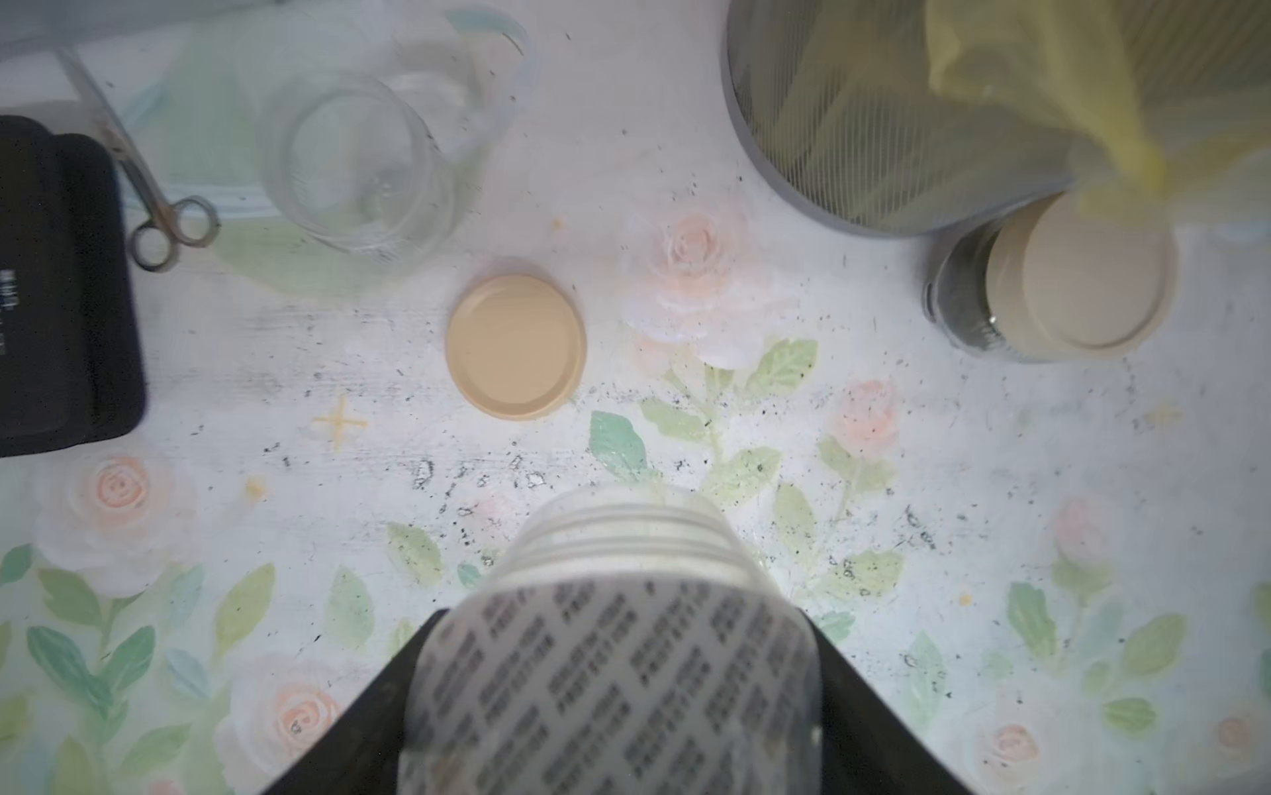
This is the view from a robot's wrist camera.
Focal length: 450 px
- the closed jar at [1073, 282] depth (from camera): 8.5 in.
- the tabletop at [964, 481] observed depth: 11.3 in.
- the loose tan lid at [514, 348] width across: 3.2 in.
- the loose tan lid at [514, 348] z distance from camera: 10.3 in.
